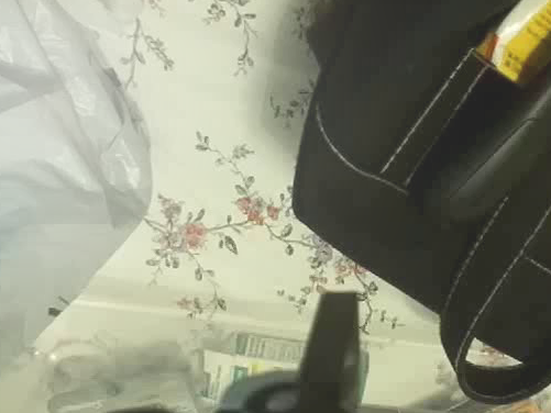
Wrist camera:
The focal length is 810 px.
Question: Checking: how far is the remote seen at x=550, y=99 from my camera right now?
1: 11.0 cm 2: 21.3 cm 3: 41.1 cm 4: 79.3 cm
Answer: 3

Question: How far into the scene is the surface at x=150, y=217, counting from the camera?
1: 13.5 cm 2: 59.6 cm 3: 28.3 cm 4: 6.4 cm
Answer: 2

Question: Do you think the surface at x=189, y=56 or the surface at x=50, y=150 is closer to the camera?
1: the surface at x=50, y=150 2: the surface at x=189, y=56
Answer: 1

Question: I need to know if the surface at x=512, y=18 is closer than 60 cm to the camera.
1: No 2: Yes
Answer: 2

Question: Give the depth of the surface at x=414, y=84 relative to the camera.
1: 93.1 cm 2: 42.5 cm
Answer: 2

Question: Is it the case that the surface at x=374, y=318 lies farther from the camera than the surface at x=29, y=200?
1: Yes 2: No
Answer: 1

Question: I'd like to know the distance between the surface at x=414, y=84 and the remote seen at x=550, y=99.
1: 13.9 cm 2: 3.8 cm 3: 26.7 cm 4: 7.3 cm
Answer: 4

